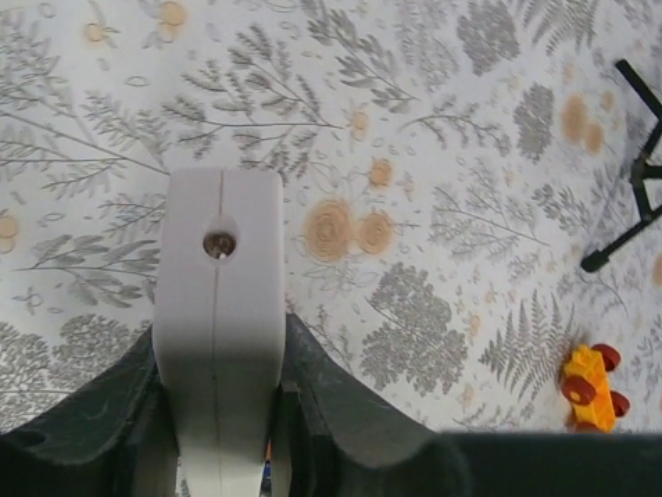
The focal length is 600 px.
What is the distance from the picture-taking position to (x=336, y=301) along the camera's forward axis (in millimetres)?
388

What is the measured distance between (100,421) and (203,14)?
26.3 cm

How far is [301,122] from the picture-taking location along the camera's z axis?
13.74 inches

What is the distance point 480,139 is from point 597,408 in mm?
306

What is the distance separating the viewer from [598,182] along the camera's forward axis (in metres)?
0.592

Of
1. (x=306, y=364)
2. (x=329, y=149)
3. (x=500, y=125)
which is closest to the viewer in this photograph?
(x=306, y=364)

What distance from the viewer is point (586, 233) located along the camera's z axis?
59.1cm

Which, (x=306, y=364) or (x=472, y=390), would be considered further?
(x=472, y=390)

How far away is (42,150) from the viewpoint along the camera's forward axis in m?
0.252

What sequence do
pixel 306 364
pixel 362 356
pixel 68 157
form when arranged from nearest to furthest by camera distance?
1. pixel 306 364
2. pixel 68 157
3. pixel 362 356

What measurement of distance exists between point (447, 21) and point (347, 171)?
134mm

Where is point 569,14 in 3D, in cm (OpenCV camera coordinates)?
(19.2, -19.2, 52.0)

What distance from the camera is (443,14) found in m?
0.417

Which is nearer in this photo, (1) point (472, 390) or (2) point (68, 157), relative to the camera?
(2) point (68, 157)

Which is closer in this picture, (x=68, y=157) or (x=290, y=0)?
(x=68, y=157)

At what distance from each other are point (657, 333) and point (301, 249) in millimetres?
543

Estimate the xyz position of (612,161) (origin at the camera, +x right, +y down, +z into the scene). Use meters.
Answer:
(0.260, -0.082, 0.604)

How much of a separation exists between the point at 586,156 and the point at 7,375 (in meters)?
0.508

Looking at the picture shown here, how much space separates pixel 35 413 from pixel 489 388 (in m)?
0.374

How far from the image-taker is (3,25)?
0.768 feet

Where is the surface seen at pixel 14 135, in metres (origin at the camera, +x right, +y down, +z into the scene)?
(-0.138, -0.050, 0.243)

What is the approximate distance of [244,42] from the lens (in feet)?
1.035

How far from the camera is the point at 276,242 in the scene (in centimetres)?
9.8
